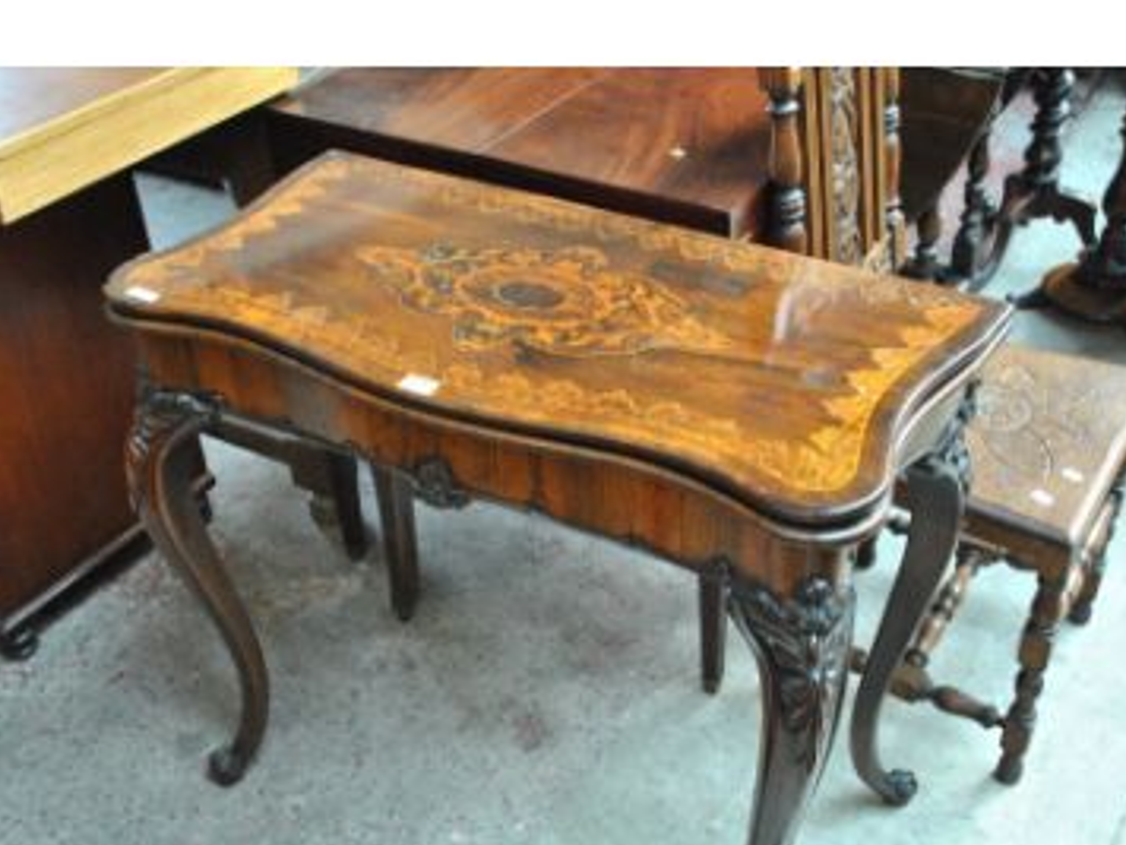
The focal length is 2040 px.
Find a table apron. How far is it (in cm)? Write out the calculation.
Location: (523, 466)
Endpoints: (150, 378), (871, 536)
Span in pixels = √((871 - 150)² + (536 - 378)²) = 738 px
Physical span ≈ 73.4 cm
Depth = focal length · physical span / span in pixels = 2040 · 73.4 / 738 = 202.9 cm
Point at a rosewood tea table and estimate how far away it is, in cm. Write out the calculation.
Location: (570, 416)
Endpoints: (115, 276), (950, 536)
Span in pixels = √((950 - 115)² + (536 - 276)²) = 875 px
Physical span ≈ 89.1 cm
Depth = focal length · physical span / span in pixels = 2040 · 89.1 / 875 = 207.7 cm
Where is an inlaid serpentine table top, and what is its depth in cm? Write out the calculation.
Location: (577, 330)
Endpoints: (128, 267), (963, 375)
Span in pixels = √((963 - 128)² + (375 - 267)²) = 842 px
Physical span ≈ 86.7 cm
Depth = focal length · physical span / span in pixels = 2040 · 86.7 / 842 = 210.1 cm
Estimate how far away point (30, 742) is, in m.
2.78
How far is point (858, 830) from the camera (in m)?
2.59
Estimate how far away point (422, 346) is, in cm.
207.6
